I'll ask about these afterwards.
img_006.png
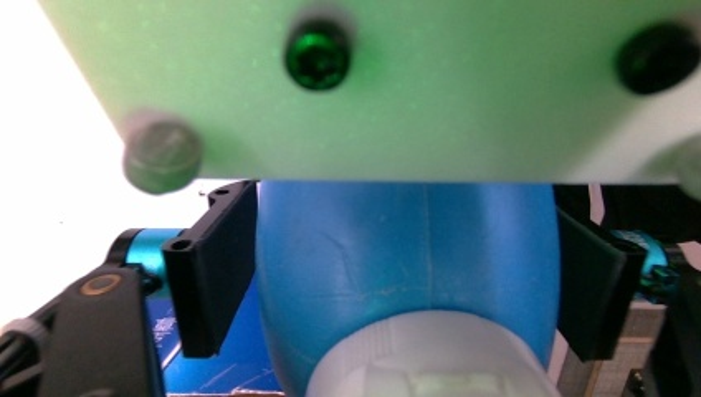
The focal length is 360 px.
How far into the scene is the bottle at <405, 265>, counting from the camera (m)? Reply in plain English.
By my estimate, the bottle at <405, 265> is 0.061 m from the camera.
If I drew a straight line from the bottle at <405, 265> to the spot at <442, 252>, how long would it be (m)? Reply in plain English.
A straight line from the bottle at <405, 265> to the spot at <442, 252> would be 0.007 m long.
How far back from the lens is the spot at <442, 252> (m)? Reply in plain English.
Looking through the camera, the spot at <442, 252> is about 0.061 m away.
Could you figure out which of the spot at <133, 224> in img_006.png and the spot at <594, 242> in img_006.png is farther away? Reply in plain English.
In terms of distance to the camera, between the spot at <133, 224> in img_006.png and the spot at <594, 242> in img_006.png the larger belongs to the spot at <133, 224> in img_006.png.
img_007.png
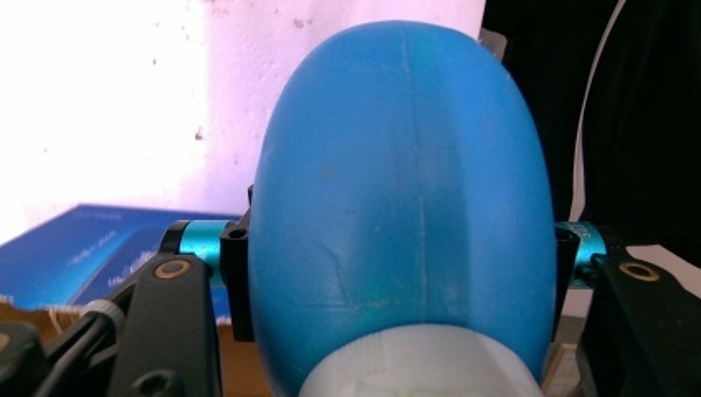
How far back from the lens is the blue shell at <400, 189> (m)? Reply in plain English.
The distance from the camera to the blue shell at <400, 189> is 0.066 m.
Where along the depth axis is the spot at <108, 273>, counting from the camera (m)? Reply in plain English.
From the lens, the spot at <108, 273> is about 0.263 m away.
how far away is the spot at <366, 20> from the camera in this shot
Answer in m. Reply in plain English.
From where the picture was taken, the spot at <366, 20> is about 0.315 m away.
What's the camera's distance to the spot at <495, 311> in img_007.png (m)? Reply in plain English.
The picture puts the spot at <495, 311> in img_007.png at a depth of 0.064 m.
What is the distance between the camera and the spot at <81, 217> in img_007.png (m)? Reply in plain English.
The distance between the camera and the spot at <81, 217> in img_007.png comes out to 0.340 m.
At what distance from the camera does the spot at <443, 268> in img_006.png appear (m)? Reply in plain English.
The distance between the lens and the spot at <443, 268> in img_006.png is 0.061 m.
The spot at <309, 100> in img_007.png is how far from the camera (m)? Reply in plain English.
The depth of the spot at <309, 100> in img_007.png is 0.075 m.
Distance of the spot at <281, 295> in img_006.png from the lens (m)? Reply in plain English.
By my estimate, the spot at <281, 295> in img_006.png is 0.065 m from the camera.
